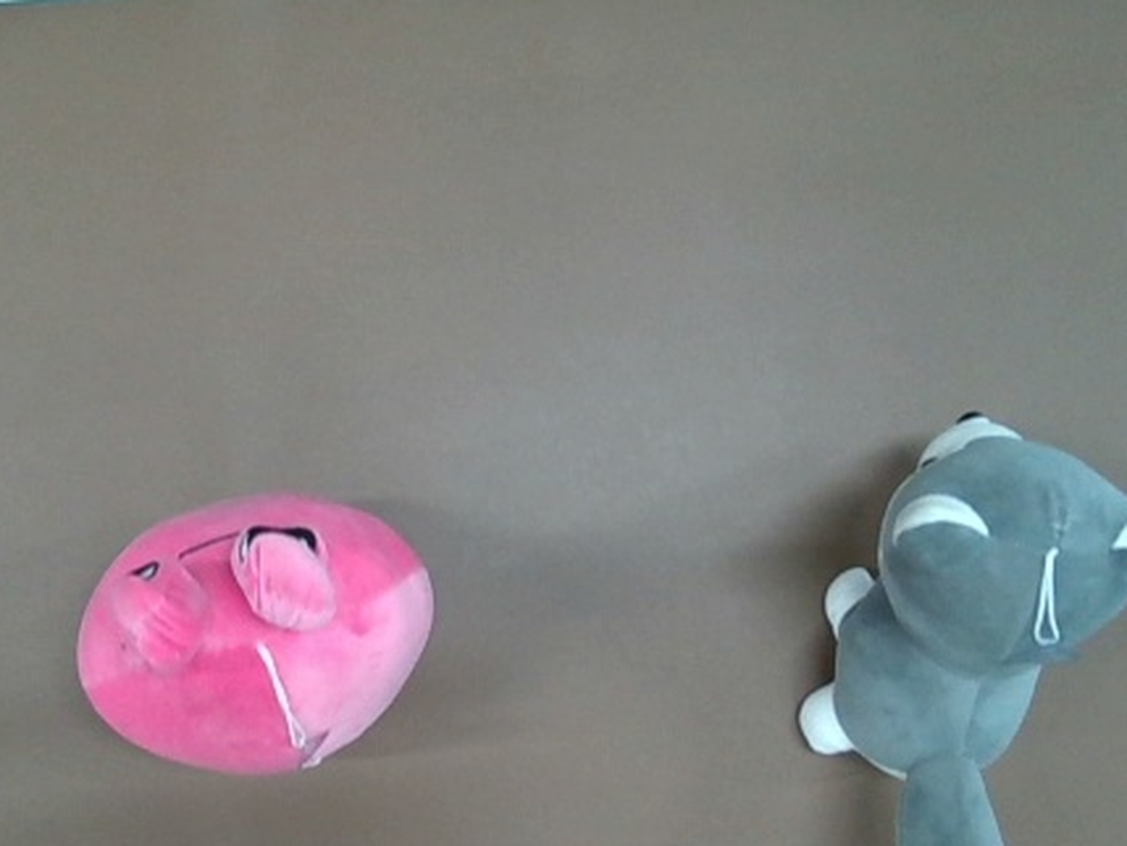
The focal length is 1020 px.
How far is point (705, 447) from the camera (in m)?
0.617
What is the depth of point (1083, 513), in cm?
46.7
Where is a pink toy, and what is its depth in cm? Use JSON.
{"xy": [258, 631], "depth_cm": 46.8}
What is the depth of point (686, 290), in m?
0.614
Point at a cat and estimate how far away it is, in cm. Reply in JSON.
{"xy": [994, 650], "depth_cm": 49.0}
